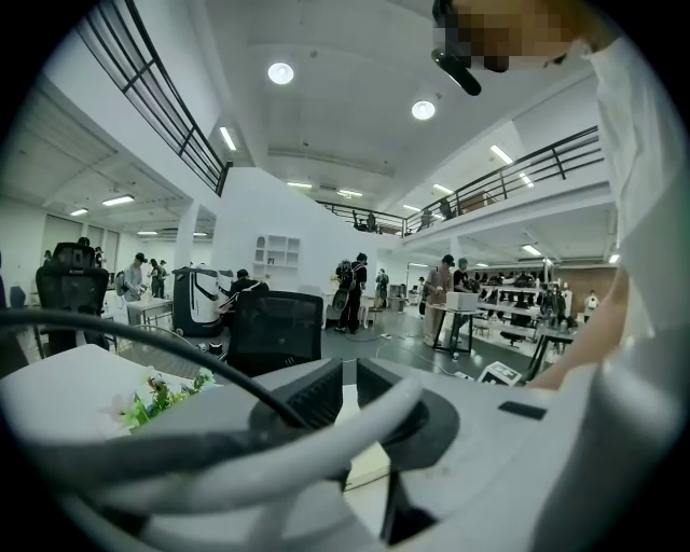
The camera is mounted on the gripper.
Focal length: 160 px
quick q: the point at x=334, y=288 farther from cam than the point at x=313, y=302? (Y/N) Y
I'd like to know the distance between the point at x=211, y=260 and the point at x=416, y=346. 4.53 m
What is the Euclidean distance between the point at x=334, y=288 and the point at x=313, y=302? 2.72 m
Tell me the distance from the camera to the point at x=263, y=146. 4.60 m
